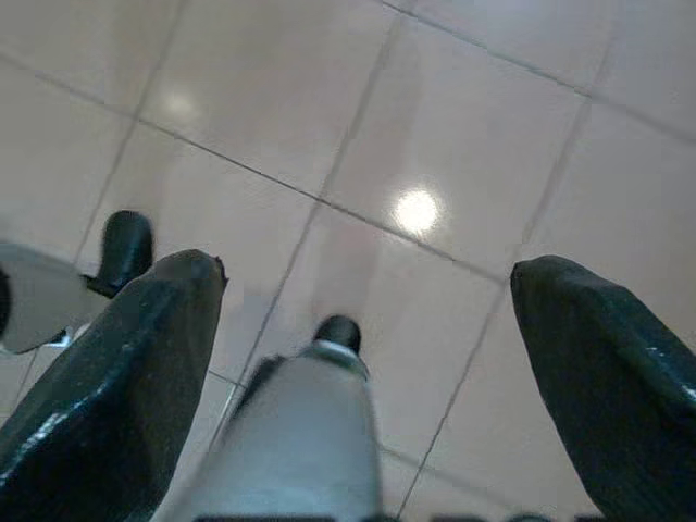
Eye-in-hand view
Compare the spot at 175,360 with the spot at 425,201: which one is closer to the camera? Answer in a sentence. Of the spot at 175,360 and the spot at 425,201, the camera is closer to the spot at 175,360.
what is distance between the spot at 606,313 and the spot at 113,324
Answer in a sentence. Between the spot at 606,313 and the spot at 113,324, the distance is 7.5 centimeters.
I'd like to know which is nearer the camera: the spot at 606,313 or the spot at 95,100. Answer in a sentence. Of the spot at 606,313 and the spot at 95,100, nearest the camera position is the spot at 606,313.
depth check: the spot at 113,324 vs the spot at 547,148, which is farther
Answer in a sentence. As for the spot at 113,324 and the spot at 547,148, the farther away is the spot at 547,148.
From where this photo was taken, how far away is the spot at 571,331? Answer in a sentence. The depth of the spot at 571,331 is 7.6 centimeters.
